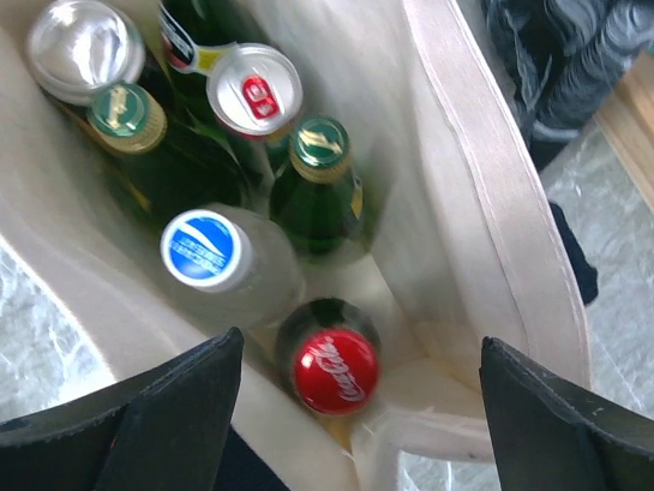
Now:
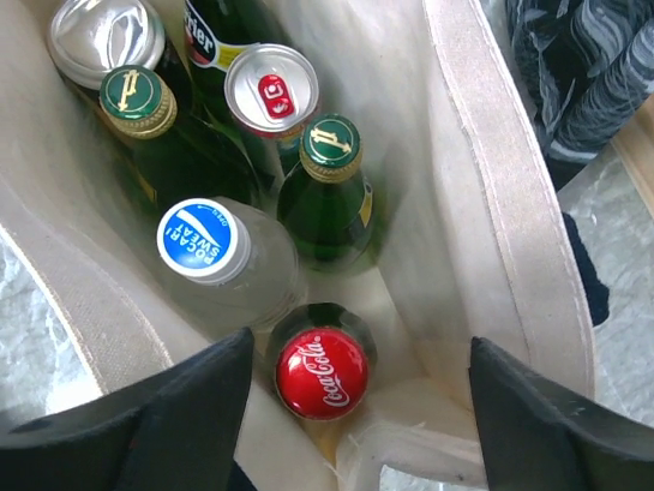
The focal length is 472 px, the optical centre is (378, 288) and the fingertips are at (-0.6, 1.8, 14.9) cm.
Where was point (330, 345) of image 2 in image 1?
[342, 345]
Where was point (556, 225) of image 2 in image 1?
[544, 214]
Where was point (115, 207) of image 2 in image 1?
[111, 219]
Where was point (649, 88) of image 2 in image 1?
[625, 67]
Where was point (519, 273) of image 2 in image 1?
[511, 260]
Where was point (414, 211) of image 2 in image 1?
[404, 201]
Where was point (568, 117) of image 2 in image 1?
[548, 97]
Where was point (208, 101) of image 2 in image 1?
[189, 103]
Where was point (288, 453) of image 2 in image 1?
[307, 444]
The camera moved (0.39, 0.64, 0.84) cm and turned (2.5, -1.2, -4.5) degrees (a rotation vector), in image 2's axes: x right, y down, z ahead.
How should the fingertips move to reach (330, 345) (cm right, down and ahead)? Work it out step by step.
Same point in image 1: (342, 345)
Lens distortion: small
Corrected for the turn = (342, 345) rotated by (-2.5, 1.2, 4.5) degrees = (347, 363)
Shift in y = 363 - 345 = 18 px
Pixels from centre = 363 - 288 = 75 px
Depth = (focal length × move down - pixels from centre × move ahead) / shift = (472 × 0.64 - 75 × 0.84) / 18 = (302.08 - 63) / 18 = 239.08 / 18 = 13.3 cm
Right of the camera = (x - centre x) × depth / focal length = (330 - 378) × 13.3 / 472 = -1.4 cm
Down from the camera = (y - centre y) × depth / focal length = (345 - 288) × 13.3 / 472 = 1.6 cm
From the fingertips = (right, down, depth) - fingertips = (-1.4, 1.6, 13.3) - (-0.6, 1.8, 14.9) = (-0.8, -0.2, -1.6) cm
Would closing now pinch that exact spot? maybe
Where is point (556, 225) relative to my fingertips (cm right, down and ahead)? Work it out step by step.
Same point in image 1: (544, 214)
Lens distortion: small
Corrected for the turn = (544, 214) rotated by (-2.5, 1.2, 4.5) degrees = (559, 248)
Shift in y = 248 - 225 = 23 px
Pixels from centre = 248 - 288 = -40 px
Depth = (focal length × move down - pixels from centre × move ahead) / shift = (472 × 0.64 - (-40) × 0.84) / 23 = (302.08 - (-33.6)) / 23 = 335.68 / 23 = 14.6 cm
Right of the camera = (x - centre x) × depth / focal length = (556 - 378) × 14.6 / 472 = 5.5 cm
Down from the camera = (y - centre y) × depth / focal length = (225 - 288) × 14.6 / 472 = -1.9 cm
From the fingertips = (right, down, depth) - fingertips = (5.5, -1.9, 14.6) - (-0.6, 1.8, 14.9) = (6.1, -3.7, -0.3) cm
Would closing now pinch that exact spot? no
